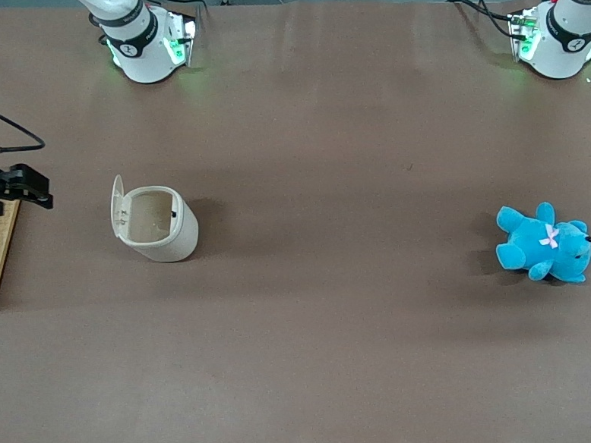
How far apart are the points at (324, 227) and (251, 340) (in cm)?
29.6
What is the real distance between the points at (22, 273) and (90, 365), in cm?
27.7
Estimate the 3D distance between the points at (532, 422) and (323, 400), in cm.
41.4
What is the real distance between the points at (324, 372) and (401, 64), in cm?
78.9
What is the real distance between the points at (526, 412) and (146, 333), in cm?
80.0
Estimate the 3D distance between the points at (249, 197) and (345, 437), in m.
0.57
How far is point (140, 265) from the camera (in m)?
1.12
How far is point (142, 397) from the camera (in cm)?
101.9
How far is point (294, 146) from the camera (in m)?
1.22
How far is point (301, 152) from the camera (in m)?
1.22
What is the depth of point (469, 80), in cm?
128.3
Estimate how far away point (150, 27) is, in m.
1.18
